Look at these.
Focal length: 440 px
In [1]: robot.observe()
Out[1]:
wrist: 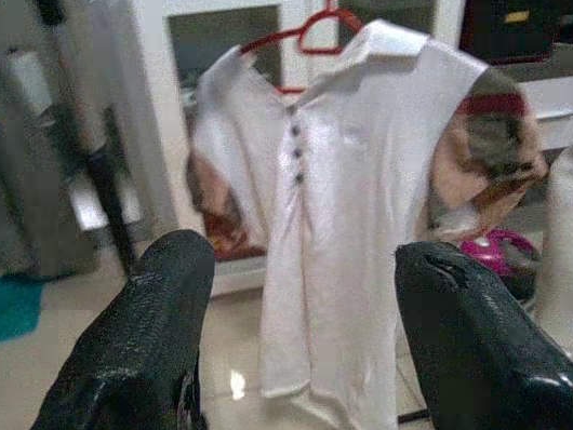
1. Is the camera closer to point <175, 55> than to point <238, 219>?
no
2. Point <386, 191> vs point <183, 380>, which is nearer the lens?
point <183, 380>
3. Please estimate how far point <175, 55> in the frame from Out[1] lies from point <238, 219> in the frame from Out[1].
roughly 46.9 cm
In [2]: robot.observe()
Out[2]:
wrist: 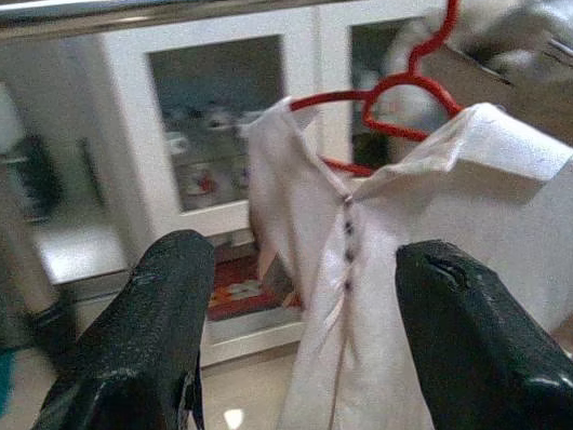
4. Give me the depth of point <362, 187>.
roughly 29.8 cm
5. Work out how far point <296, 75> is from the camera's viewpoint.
roughly 81.4 cm
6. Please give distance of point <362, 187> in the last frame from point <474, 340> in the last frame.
roughly 23.5 cm
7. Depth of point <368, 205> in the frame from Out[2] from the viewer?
roughly 29.9 cm
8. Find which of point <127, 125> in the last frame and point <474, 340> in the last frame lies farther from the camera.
point <127, 125> in the last frame
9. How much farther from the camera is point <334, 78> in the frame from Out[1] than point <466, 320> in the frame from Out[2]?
38.6 cm
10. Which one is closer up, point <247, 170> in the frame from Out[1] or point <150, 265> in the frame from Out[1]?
point <150, 265> in the frame from Out[1]
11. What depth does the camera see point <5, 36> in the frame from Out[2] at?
roughly 19.0 cm
